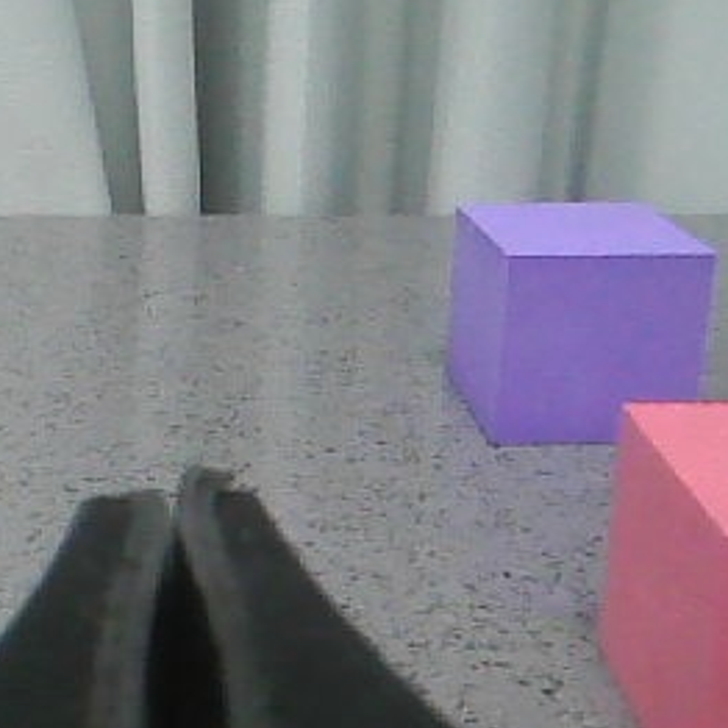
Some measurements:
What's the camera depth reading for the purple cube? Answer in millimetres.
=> The camera depth at the purple cube is 398 millimetres.
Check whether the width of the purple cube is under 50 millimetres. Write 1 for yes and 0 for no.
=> 0
